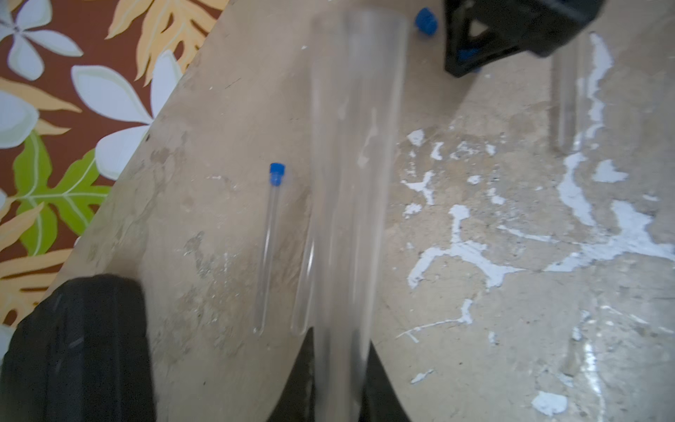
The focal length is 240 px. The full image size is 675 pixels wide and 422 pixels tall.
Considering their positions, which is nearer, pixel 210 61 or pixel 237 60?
pixel 237 60

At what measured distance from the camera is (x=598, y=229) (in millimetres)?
151

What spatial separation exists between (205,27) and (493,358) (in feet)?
1.92

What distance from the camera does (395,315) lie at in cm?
18.4

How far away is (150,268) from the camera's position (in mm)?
310

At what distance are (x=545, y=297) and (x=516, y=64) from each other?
0.569 feet

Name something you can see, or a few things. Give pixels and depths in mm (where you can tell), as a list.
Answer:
- capped tube (268, 248): 246 mm
- matching test tube (350, 183)
- bare tube (304, 285): 219 mm
- black case (72, 347): 223 mm

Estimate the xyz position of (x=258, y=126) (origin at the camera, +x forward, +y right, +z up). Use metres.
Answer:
(0.300, -0.098, 0.097)

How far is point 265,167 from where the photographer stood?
0.28 m

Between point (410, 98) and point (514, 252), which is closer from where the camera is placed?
point (514, 252)

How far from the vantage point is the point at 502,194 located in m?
0.18

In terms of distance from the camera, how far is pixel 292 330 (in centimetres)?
21.3

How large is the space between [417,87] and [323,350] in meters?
0.23

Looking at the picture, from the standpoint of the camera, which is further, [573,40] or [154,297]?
[154,297]

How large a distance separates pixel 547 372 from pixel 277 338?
196 mm

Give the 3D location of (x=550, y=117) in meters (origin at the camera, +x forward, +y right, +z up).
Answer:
(0.178, 0.161, 0.064)

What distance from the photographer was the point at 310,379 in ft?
0.21

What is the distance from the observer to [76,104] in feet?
1.14
